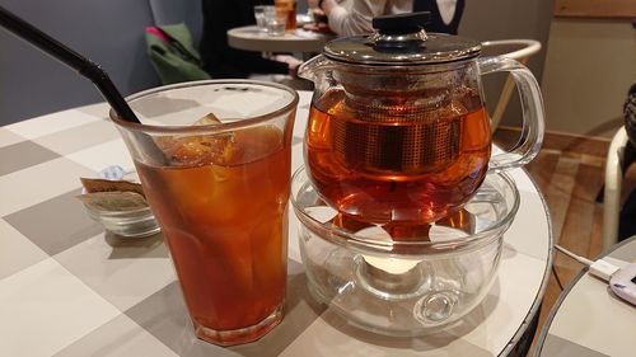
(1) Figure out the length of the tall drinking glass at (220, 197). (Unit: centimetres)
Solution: I'd guess 15.3 centimetres.
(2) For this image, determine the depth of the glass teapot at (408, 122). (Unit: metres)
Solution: Estimated at 0.400 metres.
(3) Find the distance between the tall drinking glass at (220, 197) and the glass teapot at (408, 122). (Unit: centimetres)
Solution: Approximately 12.3 centimetres.
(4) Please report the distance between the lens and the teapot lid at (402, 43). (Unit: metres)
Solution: That's 0.387 metres.
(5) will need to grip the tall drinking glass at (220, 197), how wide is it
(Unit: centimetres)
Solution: I'd say 8.1 centimetres.
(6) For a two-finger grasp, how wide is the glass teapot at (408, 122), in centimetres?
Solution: Best guess: 15.1 centimetres.
